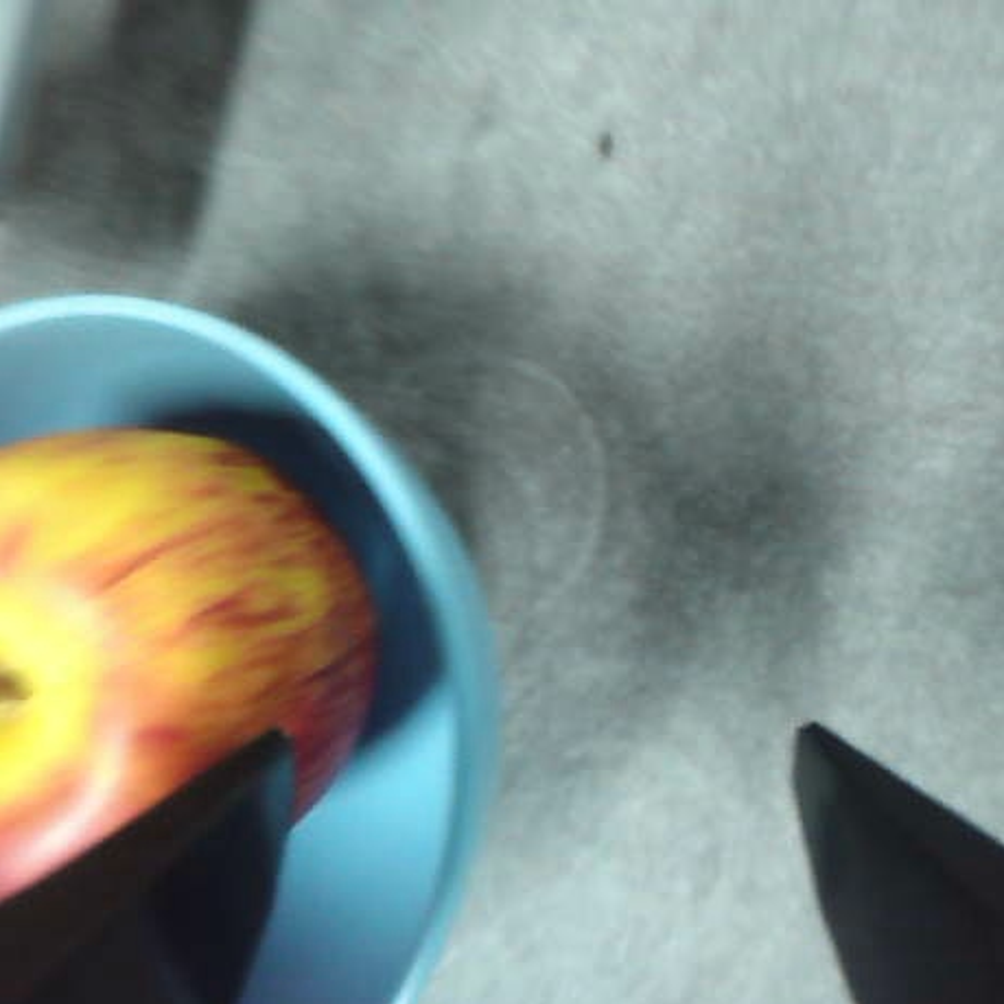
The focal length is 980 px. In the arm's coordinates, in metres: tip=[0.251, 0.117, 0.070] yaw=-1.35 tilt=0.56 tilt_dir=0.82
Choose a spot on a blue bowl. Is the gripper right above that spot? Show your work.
Blue bowl: pixel (379, 858)
Spot straight below the gripper: (638, 718)
Gap right in the image ≈ -0.039 m
Gap up in the image ≈ -0.022 m
Image right, in the arm's axes = (cos(yaw), sin(yaw)) = (cos(-1.35), sin(-1.35)) = (0.219, -0.976)
Image up, in the arm's axes = (-sin(yaw), cos(yaw)) = (0.976, 0.219)
Move = gap right × image right + gap up × image up = -0.039 × (0.219, -0.976) + (-0.022) × (0.976, 0.219) = (-0.030, 0.033) m
Target = tip + move = (0.251, 0.117) + (-0.030, 0.033) = (0.221, 0.150) m
Length of the move = √((-0.030)² + 0.033²) = 0.045 m
Lined up (within 0.02 m)? 0.045 ≥ 0.02, so no
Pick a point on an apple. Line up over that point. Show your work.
Apple: pixel (82, 611)
Spot straight below the gripper: (638, 718)
Gap right in the image ≈ -0.055 m
Gap up in the image ≈ 0.017 m
Image right, in the arm's axes = (cos(yaw), sin(yaw)) = (cos(-1.35), sin(-1.35)) = (0.219, -0.976)
Image up, in the arm's axes = (-sin(yaw), cos(yaw)) = (0.976, 0.219)
Move = gap right × image right + gap up × image up = -0.055 × (0.219, -0.976) + 0.017 × (0.976, 0.219) = (0.005, 0.057) m
Target = tip + move = (0.251, 0.117) + (0.005, 0.057) = (0.256, 0.174) m
Length of the move = √(0.005² + 0.057²) = 0.057 m
Lined up already (within 0.02 m)? 0.057 ≥ 0.02, so no
